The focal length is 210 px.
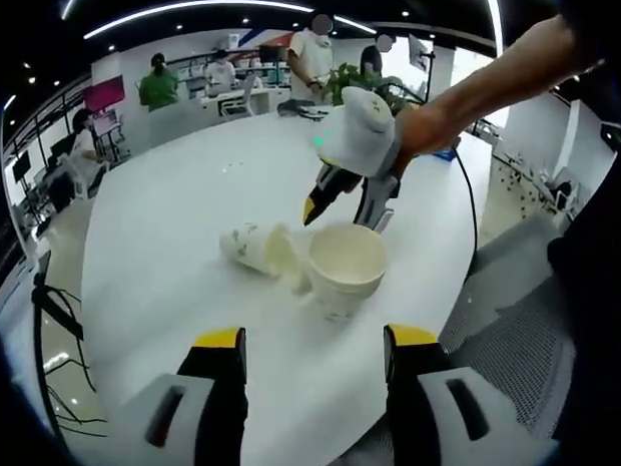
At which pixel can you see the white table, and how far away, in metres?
(157, 220), 0.375 metres

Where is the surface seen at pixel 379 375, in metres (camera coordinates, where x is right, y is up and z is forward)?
(0.078, -0.164, 0.194)

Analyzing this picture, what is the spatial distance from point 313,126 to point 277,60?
3.70m

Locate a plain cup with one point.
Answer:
[348,263]

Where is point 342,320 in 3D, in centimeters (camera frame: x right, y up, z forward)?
(4.0, -11.0, 24.9)

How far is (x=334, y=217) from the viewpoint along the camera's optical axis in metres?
0.40

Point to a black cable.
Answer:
[473, 209]

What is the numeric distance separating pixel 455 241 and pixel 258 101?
3.20 m

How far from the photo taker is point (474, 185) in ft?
1.82

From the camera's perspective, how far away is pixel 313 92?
4.394 ft

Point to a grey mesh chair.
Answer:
(528, 340)

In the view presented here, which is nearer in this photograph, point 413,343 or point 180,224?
point 413,343

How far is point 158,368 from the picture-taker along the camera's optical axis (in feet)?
0.57

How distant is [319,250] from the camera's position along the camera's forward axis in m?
0.20

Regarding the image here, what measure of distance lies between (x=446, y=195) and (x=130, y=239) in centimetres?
77.8

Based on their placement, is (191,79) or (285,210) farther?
(191,79)

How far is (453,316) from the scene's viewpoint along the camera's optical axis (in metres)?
0.26

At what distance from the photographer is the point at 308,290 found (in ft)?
0.92

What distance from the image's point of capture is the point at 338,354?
21.6cm

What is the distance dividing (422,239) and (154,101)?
8.154 ft

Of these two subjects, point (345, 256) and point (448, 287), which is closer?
point (345, 256)
